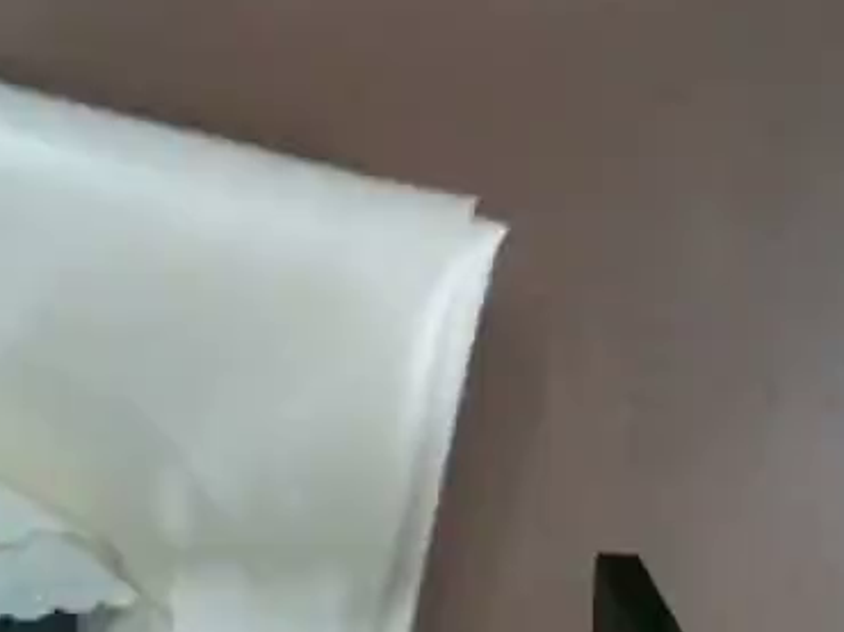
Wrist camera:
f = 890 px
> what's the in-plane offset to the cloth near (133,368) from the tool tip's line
3 cm to the left, then 4 cm up
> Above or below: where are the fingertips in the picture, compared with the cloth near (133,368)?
below
